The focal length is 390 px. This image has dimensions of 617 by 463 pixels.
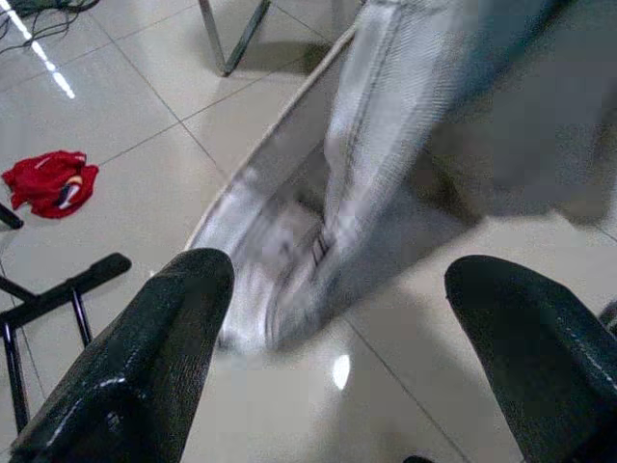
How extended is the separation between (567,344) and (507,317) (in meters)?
0.015

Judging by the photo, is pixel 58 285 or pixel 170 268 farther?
pixel 58 285

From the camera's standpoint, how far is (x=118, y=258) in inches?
33.69

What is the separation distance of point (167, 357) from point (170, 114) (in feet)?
3.855

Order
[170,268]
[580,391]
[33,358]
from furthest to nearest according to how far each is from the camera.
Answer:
[33,358] → [170,268] → [580,391]

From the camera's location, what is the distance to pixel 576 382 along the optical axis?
0.060 m

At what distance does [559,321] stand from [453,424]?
2.454 ft

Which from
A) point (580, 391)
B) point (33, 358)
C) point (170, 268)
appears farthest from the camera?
point (33, 358)

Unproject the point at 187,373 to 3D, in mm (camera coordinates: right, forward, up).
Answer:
(-23, 70, -26)

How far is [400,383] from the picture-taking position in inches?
29.05

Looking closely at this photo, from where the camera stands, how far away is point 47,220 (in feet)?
3.120

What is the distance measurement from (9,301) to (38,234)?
6.76 inches

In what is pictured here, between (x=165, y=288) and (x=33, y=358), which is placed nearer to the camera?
(x=165, y=288)

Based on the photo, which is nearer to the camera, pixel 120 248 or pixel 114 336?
pixel 114 336

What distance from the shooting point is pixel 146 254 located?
0.889m

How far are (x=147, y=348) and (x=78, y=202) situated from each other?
1.062 m

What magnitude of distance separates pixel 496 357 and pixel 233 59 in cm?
128.6

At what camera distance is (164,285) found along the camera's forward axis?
2.90 inches

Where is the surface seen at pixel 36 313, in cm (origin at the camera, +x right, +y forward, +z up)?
(-58.6, 81.5, -17.4)

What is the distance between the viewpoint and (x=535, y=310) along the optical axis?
70mm

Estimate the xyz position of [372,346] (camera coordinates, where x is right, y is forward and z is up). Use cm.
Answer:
(12.0, 77.3, -22.9)

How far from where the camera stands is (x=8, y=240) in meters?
0.927

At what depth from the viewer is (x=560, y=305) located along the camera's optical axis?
6.7 cm
